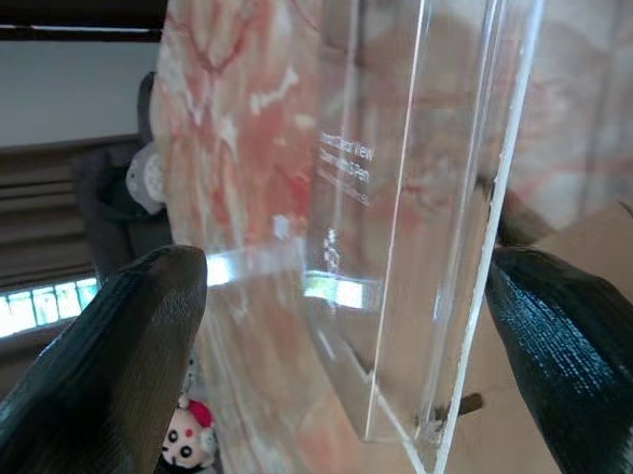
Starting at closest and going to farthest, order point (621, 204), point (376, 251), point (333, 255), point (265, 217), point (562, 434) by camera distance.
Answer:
point (562, 434), point (621, 204), point (376, 251), point (333, 255), point (265, 217)

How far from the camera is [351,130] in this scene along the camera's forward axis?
197 millimetres

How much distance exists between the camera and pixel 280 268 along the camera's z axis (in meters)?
0.31

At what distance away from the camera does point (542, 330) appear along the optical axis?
7.5 cm

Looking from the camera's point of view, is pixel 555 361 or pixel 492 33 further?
pixel 492 33

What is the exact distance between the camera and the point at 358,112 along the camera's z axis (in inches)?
7.42

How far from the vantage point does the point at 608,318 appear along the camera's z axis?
65 millimetres

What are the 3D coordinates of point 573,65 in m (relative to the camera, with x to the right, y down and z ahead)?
(0.061, -0.041, 0.103)

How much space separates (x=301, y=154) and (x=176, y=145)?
0.37 meters

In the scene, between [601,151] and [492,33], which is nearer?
[601,151]

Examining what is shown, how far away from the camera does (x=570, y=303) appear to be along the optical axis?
0.07m

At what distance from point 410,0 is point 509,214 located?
0.271 feet

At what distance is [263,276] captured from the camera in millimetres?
346

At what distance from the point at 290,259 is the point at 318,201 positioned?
6.3 centimetres

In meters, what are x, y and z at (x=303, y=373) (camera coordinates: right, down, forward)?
(-0.009, 0.095, 0.307)

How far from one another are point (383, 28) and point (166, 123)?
1.647ft

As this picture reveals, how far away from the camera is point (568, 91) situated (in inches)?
4.08

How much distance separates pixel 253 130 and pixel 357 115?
0.443 ft

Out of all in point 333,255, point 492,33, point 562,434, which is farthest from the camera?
point 333,255

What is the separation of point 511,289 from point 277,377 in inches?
11.91

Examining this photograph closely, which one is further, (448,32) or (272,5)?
(272,5)

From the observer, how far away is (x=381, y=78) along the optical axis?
0.561 feet

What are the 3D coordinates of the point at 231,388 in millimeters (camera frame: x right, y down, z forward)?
(-103, 183, 530)
